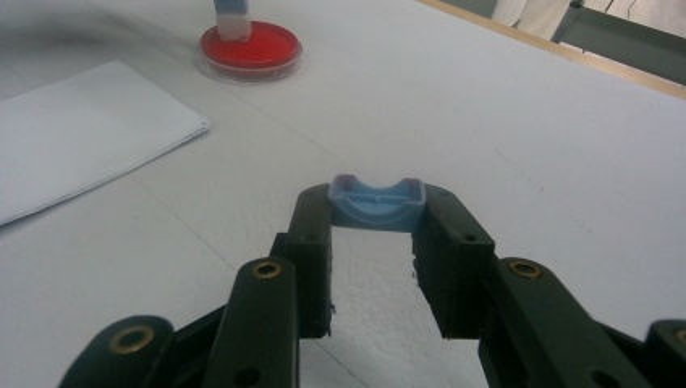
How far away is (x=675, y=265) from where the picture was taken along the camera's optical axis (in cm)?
18.9

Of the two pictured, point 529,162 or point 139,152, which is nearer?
point 139,152

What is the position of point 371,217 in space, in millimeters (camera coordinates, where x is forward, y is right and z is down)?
(80, 7, 5)

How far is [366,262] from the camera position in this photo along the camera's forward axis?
0.166m

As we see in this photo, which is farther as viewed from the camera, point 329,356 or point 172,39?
point 172,39

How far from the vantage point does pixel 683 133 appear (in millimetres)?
288

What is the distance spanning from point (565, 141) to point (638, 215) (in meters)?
0.071

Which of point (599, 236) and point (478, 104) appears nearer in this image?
point (599, 236)

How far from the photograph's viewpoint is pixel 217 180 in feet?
0.624

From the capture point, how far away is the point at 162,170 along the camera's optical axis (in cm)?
19.0

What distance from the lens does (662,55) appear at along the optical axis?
1.202m

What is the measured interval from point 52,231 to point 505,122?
0.285m

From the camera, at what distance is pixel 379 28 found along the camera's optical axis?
1.163 feet

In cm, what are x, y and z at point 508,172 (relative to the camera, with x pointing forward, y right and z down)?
(22.5, 10.7, -1.4)

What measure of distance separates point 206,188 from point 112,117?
85 mm

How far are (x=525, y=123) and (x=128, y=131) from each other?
27.3cm

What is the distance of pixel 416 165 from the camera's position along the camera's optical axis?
0.219 m

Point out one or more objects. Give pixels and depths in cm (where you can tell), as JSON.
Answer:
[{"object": "stamp", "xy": [230, 20], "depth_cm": 26.1}, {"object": "dish", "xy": [261, 50], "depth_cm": 26.9}, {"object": "small blue cap", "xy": [377, 202]}]
